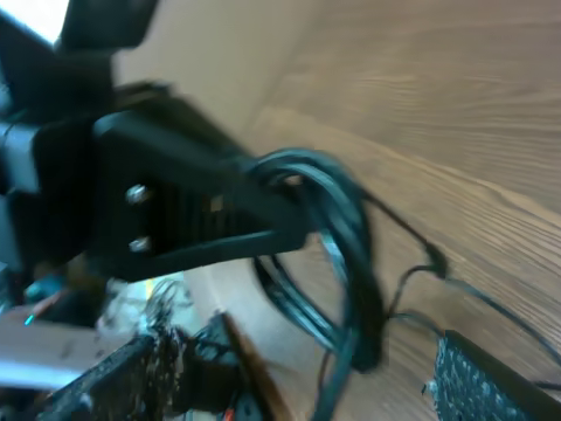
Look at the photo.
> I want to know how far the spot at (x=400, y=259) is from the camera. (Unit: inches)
Depth: 16.9 in.
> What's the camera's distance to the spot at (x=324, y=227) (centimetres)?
It's about 12.2 cm away.
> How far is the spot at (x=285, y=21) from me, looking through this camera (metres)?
The camera is 0.935 m from the spot at (x=285, y=21).
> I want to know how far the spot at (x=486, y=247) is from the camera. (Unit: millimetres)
It's about 357 mm away.
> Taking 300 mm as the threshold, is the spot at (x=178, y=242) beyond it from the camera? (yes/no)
No
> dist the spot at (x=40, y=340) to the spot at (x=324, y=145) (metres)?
Roughly 0.484 m.
